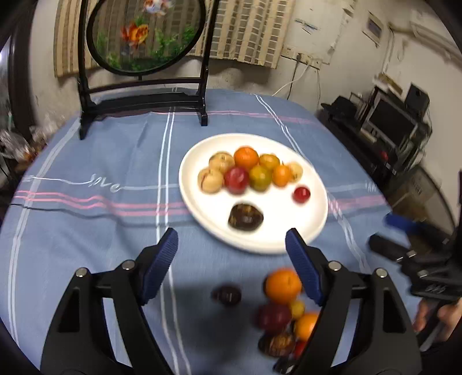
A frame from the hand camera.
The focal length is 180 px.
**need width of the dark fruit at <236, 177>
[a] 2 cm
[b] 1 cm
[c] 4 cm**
c

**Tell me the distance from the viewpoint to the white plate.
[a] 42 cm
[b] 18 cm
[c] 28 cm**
c

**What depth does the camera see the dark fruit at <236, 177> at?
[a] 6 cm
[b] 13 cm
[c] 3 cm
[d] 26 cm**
d

